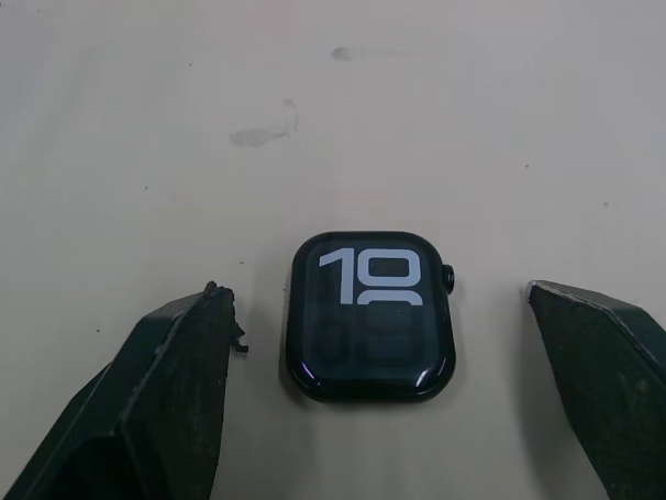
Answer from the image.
Query: How far from the camera would you say pixel 175,353 is? I need it in centimetres.
Result: 6.7 cm
Query: How far from the camera would you say pixel 608,421 is? I need it in centimetres.
Result: 7.1 cm
Query: How far from the camera would you say pixel 159,185 is? I need it in centimetres.
Result: 12.3 cm
Query: How far from the camera would you say pixel 546,353 is? I need it in centimetres.
Result: 9.6 cm
Query: How far from the camera would you say pixel 369,339 is? I need it in centimetres.
Result: 9.1 cm
Query: How far from the camera would you say pixel 204,217 is? I need it in centimetres.
Result: 11.6 cm
